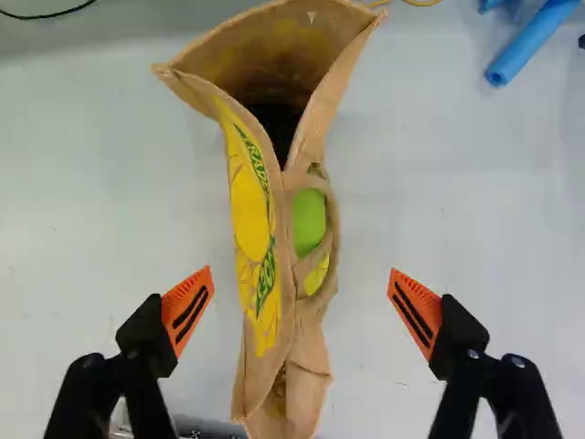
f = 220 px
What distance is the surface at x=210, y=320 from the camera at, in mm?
I'd say 524 millimeters.
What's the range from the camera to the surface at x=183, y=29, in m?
Depth: 0.465 meters.
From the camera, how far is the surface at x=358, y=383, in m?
The depth is 0.564 meters.
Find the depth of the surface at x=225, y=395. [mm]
Roughly 543 millimeters from the viewpoint.
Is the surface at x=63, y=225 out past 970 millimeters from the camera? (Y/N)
N
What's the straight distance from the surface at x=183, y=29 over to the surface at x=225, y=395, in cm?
85.8 centimeters or so.
